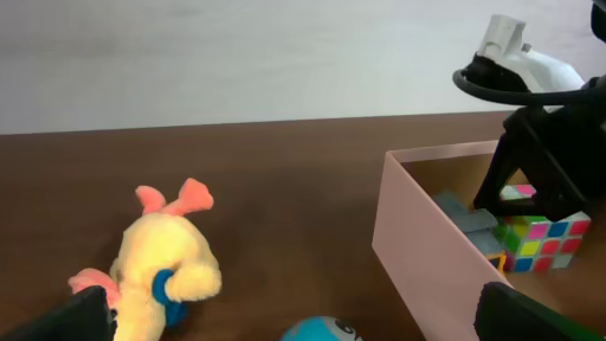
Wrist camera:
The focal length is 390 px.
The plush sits 26.5 cm from the camera.
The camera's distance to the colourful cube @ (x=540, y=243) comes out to 32.3 cm.
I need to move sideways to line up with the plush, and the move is 9.3 cm left.
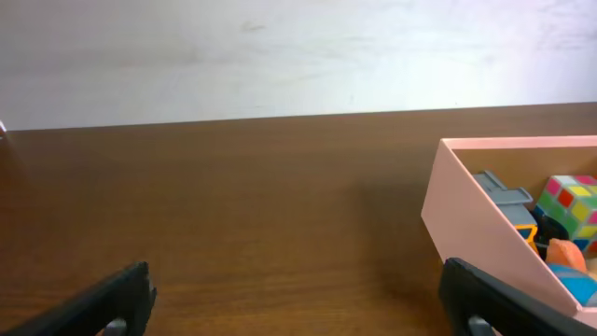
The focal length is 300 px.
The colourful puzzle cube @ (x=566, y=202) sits 30.1 cm from the camera.
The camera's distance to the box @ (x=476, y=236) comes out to 24.4 cm.
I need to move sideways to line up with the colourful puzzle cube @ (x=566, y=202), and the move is 26.8 cm right.
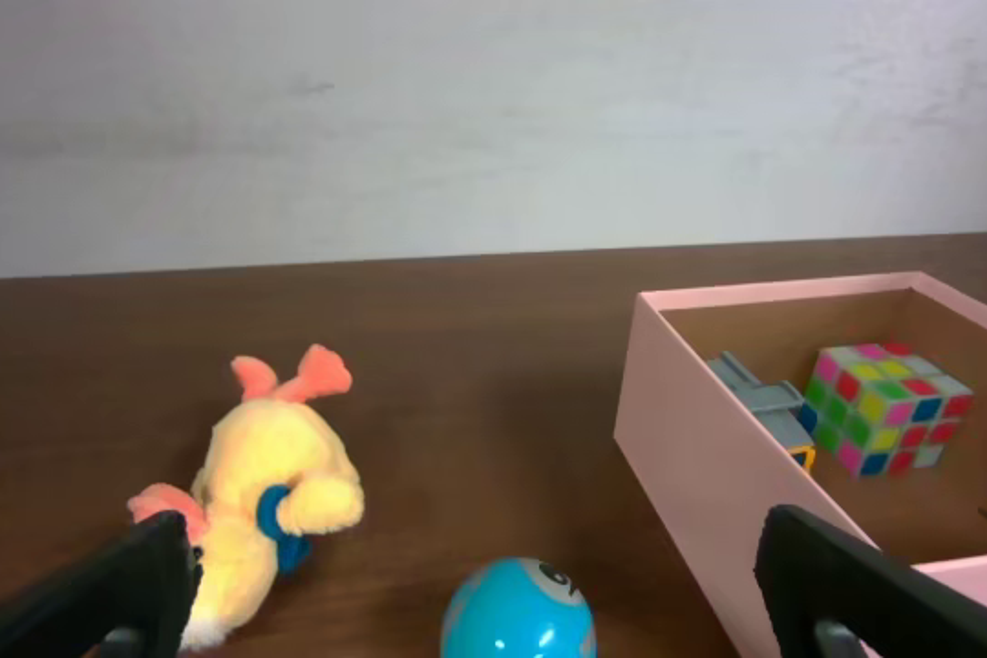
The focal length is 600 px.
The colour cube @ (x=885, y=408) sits 32.8 cm from the camera.
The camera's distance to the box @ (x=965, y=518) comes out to 32.6 cm.
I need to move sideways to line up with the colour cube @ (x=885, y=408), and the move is 22.4 cm right.
